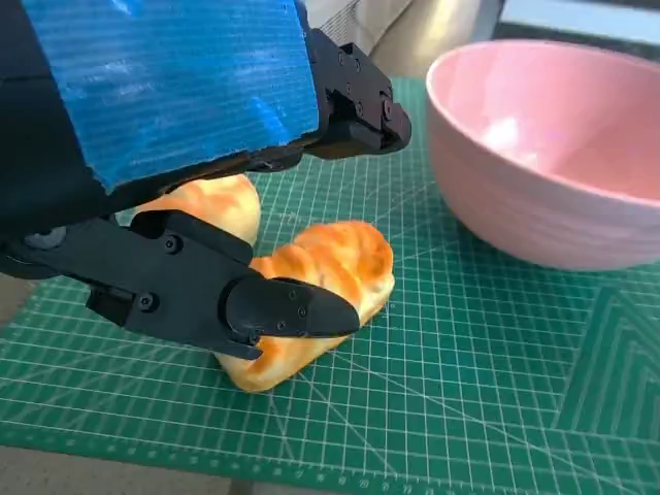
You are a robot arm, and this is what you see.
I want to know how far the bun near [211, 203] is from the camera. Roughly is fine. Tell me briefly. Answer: The distance from the camera to the bun near [211, 203] is 9 inches.
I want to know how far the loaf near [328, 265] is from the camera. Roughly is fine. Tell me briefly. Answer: The distance from the camera to the loaf near [328, 265] is 8 inches.
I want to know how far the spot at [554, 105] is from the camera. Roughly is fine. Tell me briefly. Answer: The distance from the camera to the spot at [554, 105] is 12 inches.
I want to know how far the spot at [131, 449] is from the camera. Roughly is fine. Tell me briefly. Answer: The distance from the camera to the spot at [131, 449] is 7 inches.
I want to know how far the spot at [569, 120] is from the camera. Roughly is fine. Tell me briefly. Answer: The distance from the camera to the spot at [569, 120] is 12 inches.
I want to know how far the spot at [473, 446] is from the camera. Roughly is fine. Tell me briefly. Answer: The distance from the camera to the spot at [473, 446] is 8 inches.
